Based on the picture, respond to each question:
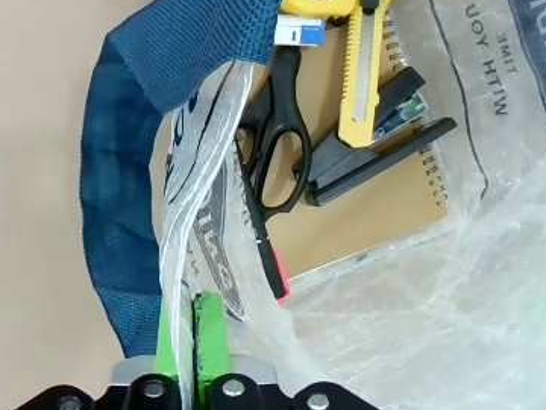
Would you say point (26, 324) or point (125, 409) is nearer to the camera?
point (125, 409)

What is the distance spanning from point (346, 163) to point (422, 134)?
64 millimetres

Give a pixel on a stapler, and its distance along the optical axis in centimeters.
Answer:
[379,160], 38.2 centimeters

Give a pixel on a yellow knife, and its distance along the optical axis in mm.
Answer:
[370,46], 355 mm

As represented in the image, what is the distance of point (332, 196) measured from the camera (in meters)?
0.377

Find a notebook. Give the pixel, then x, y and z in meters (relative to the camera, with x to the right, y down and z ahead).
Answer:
(372, 220), at (0.076, 0.013, 0.418)

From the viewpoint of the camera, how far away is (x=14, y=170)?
35.0 centimetres

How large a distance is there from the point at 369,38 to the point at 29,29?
9.26 inches

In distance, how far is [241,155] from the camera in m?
0.367

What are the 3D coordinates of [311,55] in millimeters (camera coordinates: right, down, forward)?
(28, -103, 373)

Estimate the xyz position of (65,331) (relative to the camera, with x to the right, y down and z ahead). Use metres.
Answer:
(-0.147, 0.094, 0.372)

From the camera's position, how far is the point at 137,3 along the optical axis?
0.360 meters

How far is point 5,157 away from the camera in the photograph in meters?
0.347

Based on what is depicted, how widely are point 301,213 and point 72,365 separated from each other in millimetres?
204

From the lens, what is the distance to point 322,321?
1.213 ft

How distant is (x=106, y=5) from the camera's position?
35.5 cm

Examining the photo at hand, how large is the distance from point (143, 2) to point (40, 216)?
0.552 feet

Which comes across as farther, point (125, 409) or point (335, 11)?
point (335, 11)

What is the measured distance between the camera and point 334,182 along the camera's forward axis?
0.376 metres

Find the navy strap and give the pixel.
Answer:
[161,91]

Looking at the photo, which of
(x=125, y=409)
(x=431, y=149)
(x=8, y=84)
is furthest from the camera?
(x=431, y=149)
